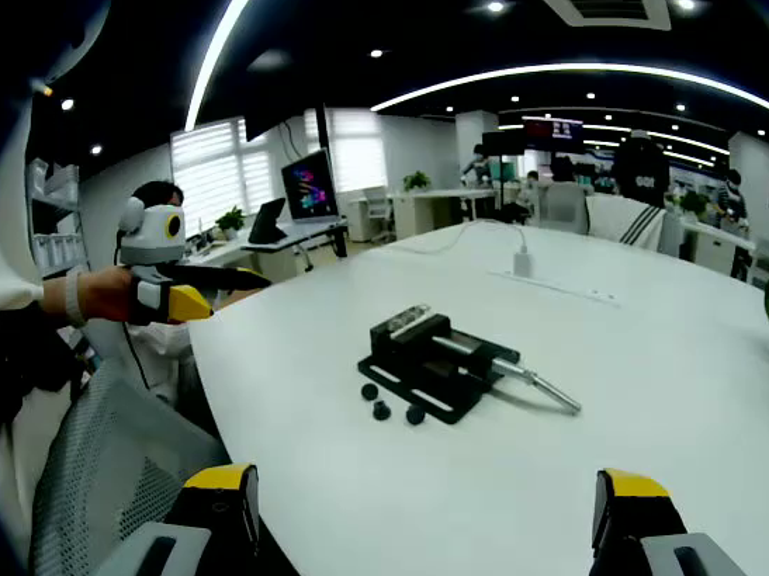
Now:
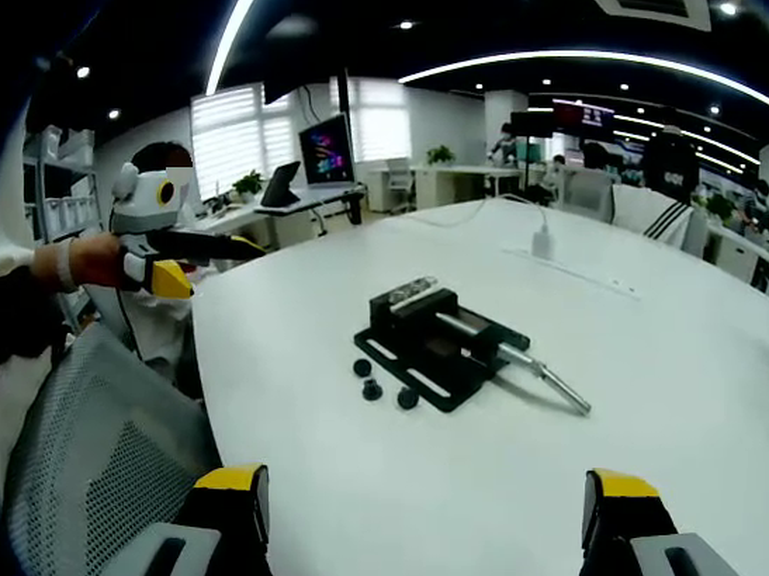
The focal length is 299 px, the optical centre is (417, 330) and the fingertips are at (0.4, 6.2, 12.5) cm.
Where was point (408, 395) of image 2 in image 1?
[415, 412]
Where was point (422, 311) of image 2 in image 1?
[420, 336]
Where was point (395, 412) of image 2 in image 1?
[404, 429]
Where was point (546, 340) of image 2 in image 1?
[534, 353]
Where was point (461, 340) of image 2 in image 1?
[458, 359]
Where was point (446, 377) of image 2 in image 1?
[447, 393]
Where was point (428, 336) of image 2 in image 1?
[427, 358]
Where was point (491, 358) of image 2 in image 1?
[486, 373]
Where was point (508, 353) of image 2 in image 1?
[501, 366]
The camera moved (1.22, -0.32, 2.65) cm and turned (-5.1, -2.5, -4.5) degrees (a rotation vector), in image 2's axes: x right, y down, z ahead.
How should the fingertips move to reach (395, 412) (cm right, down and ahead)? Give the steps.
In image 1: (404, 429)
Lens distortion: small
With the camera's turn undone = (404, 429) rotated by (5.1, 2.5, 4.5) degrees = (411, 399)
Shift in x = 411 − 395 = 16 px
Pixels from centre = 411 − 417 = -6 px
Depth = (focal length × move right − pixels from centre × move ahead) / shift = (299 × 1.22 − (-6) × 2.65) / 16 = (364.78 − (-15.9)) / 16 = 380.68 / 16 = 23.8 cm
Right of the camera ≈ -1.8 cm
Down from the camera ≈ 6.7 cm
From the fingertips = (right, down, depth) − fingertips = (-1.8, 6.7, 23.8) − (0.4, 6.2, 12.5) = (-2.2, 0.5, 11.3) cm
Would the fingertips close on that exact spot? no
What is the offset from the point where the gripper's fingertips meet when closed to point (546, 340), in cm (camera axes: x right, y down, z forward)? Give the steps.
In image 1: (534, 353)
Lens distortion: small
With the camera's turn undone = (534, 353) rotated by (5.1, 2.5, 4.5) degrees = (548, 336)
Shift in y = 336 − 340 = -4 px, too small to triangulate
Estimated depth ≈ 32.2 cm
Right of the camera ≈ 14.8 cm
Down from the camera ≈ 1.2 cm
From the fingertips = (right, down, depth) − fingertips = (14.8, 1.2, 32.2) − (0.4, 6.2, 12.5) = (14.4, -5.0, 19.7) cm
Would the fingertips close on that exact spot? no
